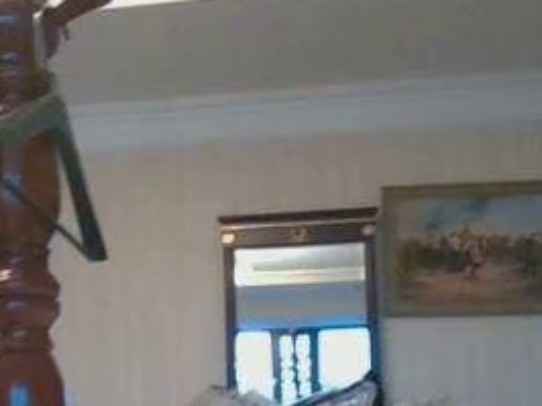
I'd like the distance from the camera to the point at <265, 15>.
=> 3266 mm
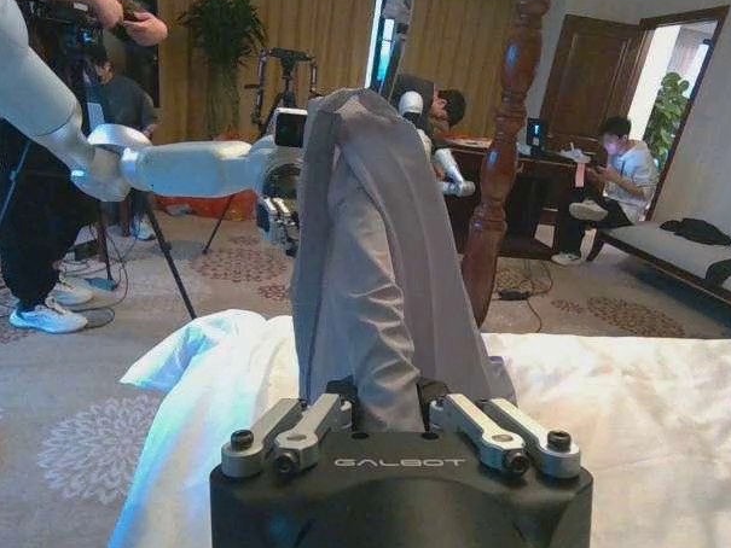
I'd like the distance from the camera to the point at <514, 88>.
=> 1043 mm
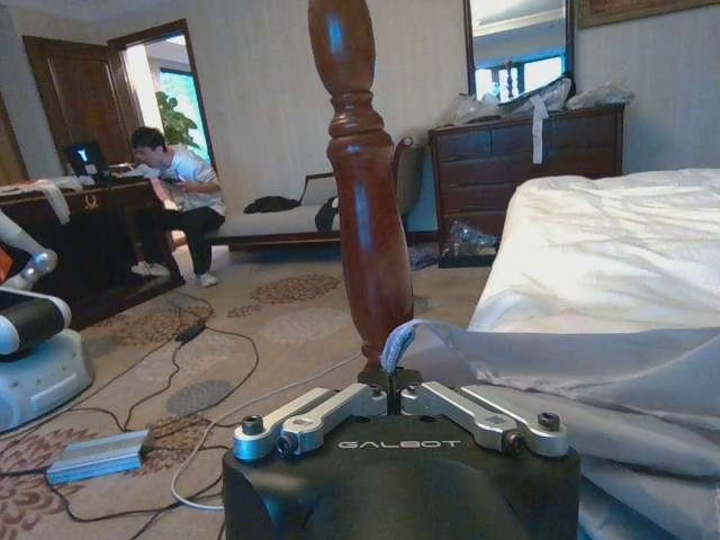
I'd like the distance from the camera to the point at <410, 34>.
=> 3281 mm
